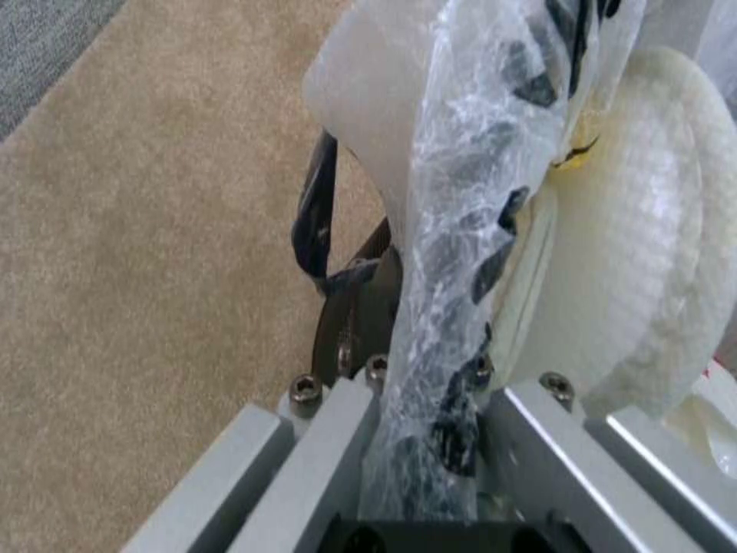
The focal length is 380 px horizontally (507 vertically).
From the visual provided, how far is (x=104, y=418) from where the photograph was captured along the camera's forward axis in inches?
12.97

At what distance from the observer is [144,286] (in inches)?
14.83

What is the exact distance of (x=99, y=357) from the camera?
1.129 feet

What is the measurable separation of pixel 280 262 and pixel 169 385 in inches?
5.84

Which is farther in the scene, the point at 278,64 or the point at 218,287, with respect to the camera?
the point at 278,64

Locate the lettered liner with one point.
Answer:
(461,231)

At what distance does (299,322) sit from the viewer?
0.414 meters

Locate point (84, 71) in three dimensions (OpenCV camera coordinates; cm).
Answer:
(-33.2, -18.2, 43.5)

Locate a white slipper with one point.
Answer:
(637, 268)

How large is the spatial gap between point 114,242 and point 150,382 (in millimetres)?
119

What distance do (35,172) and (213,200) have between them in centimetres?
17.1

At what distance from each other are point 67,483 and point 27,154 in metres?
0.259

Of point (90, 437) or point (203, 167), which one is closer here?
point (90, 437)

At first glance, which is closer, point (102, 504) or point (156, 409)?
point (102, 504)

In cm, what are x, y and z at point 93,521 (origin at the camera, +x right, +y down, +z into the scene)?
(-22.5, 15.0, 30.4)

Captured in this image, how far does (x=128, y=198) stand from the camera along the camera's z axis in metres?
0.401

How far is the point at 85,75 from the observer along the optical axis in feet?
1.423

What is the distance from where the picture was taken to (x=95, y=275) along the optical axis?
1.201 feet

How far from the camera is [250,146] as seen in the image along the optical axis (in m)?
0.469
